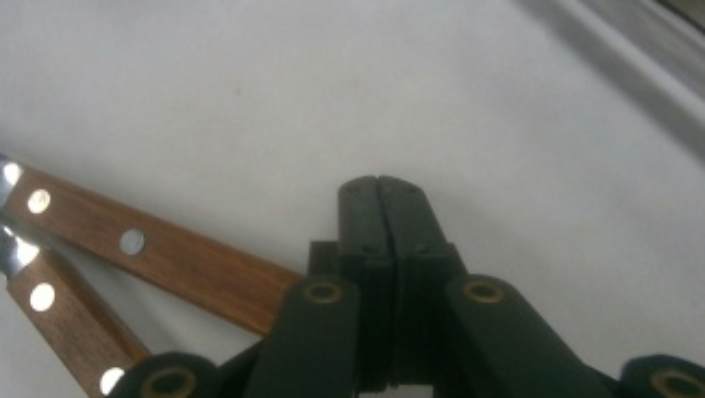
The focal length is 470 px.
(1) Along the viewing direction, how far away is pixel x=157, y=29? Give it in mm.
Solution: 137
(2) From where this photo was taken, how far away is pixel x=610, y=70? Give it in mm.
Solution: 117
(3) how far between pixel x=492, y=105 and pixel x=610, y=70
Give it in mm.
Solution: 30
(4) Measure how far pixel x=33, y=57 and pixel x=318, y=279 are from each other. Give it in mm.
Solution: 128
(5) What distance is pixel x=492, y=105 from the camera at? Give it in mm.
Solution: 119
